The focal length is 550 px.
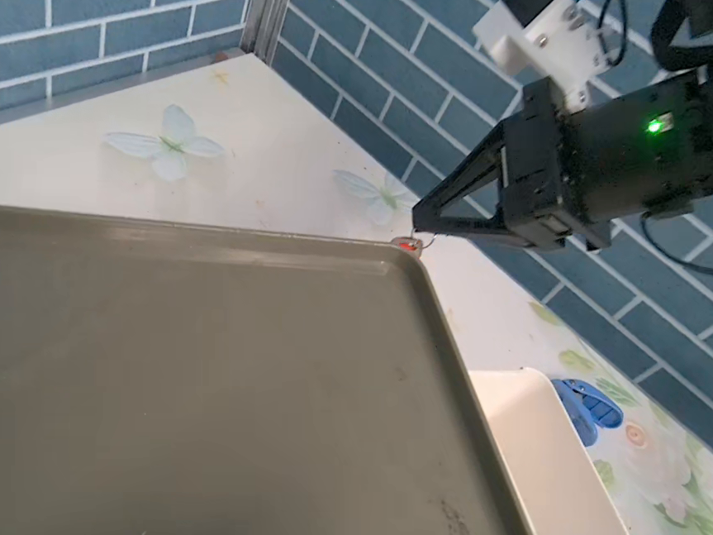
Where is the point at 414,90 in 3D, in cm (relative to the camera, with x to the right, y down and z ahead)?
(5.9, -18.7, 69.2)

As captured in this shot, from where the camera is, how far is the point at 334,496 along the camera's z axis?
0.513 feet

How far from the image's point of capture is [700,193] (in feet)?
0.974

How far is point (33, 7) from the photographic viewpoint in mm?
479

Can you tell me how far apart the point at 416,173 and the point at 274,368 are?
0.575 meters

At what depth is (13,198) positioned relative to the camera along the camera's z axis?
0.419m

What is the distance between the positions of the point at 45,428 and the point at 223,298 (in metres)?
0.069

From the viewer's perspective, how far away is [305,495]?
0.153 m

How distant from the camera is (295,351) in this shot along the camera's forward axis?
18.2 centimetres

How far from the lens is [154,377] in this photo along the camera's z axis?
0.155 meters

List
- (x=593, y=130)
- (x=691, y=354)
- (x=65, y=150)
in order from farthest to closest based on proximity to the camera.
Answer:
1. (x=691, y=354)
2. (x=65, y=150)
3. (x=593, y=130)

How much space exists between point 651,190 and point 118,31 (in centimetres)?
51.0

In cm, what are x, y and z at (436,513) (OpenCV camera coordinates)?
(2.3, 7.0, 16.7)

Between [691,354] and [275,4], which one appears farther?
[275,4]

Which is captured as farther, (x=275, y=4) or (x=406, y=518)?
(x=275, y=4)

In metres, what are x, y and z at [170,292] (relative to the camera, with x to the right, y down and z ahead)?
(-0.062, 0.008, 0.176)

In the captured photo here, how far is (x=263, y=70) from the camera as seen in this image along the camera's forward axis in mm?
689

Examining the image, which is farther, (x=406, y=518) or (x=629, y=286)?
(x=629, y=286)

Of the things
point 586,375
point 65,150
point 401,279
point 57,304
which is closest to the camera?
point 57,304

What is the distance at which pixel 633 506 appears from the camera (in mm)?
501

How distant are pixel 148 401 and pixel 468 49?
1.896ft

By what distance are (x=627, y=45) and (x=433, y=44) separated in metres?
0.188

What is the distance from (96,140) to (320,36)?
0.339 m
